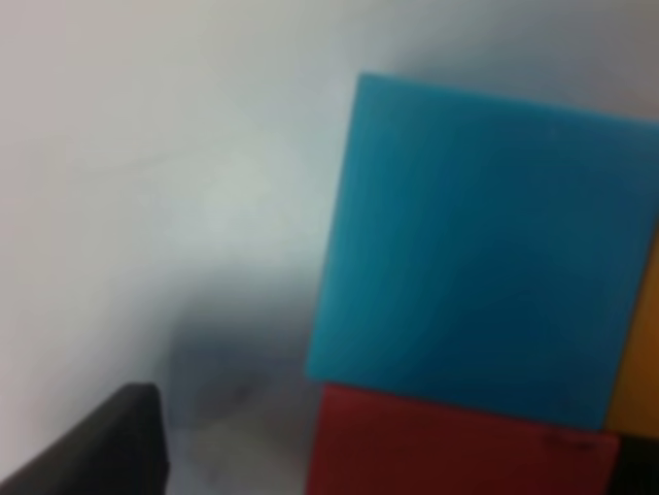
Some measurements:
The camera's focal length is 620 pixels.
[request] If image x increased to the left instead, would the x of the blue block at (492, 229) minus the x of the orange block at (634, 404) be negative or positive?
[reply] positive
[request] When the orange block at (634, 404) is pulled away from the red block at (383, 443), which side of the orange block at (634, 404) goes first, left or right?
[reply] right
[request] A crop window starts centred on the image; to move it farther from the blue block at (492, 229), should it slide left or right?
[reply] left
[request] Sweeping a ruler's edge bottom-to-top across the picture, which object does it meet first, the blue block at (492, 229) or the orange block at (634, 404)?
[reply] the orange block
